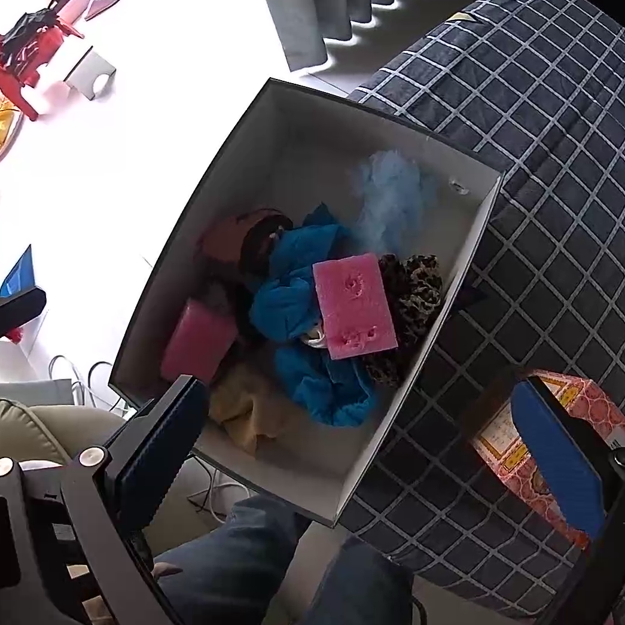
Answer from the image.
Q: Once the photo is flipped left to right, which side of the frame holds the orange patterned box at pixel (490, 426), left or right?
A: Left.
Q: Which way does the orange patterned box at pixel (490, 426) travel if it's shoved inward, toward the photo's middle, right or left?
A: Left.
